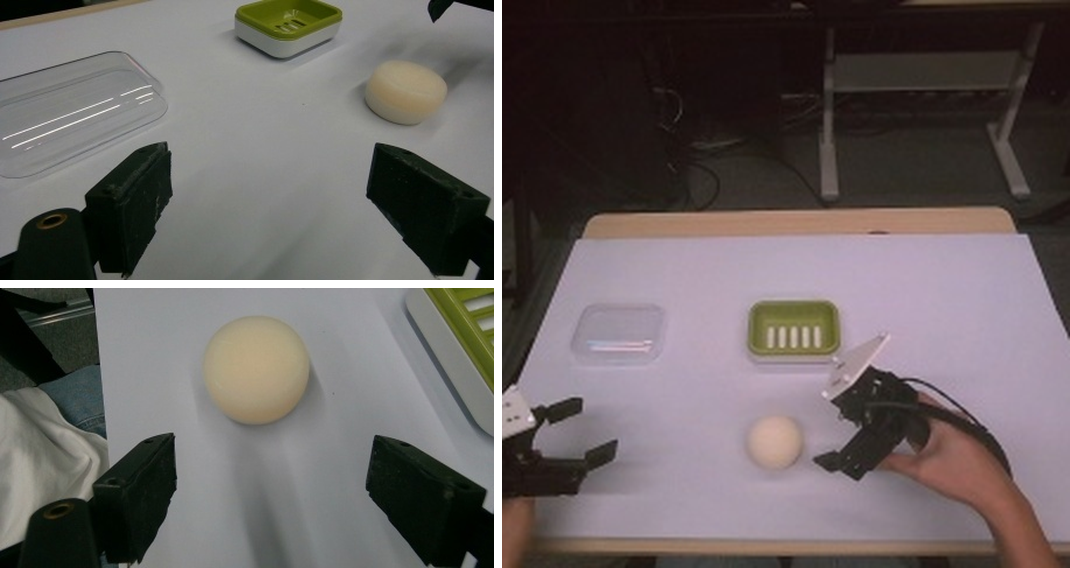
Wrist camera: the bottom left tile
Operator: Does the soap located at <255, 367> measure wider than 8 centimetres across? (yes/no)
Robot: no
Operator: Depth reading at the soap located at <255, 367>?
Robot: 14.1 centimetres from the camera.
